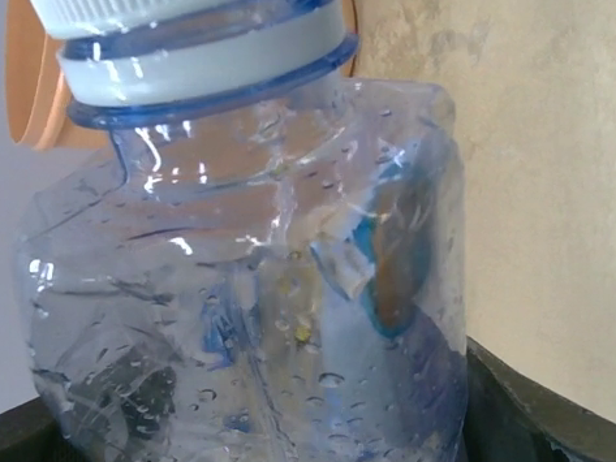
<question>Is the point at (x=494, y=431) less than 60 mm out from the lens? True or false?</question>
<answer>False.</answer>
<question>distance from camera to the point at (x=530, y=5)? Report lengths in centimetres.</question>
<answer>Roughly 35.3 cm from the viewpoint.</answer>
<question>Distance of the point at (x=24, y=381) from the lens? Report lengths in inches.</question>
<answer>Close to 25.5 in.</answer>
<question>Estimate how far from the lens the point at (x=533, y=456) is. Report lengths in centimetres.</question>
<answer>Maybe 7.3 cm.</answer>
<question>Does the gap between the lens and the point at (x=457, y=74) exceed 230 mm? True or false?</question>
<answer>True.</answer>
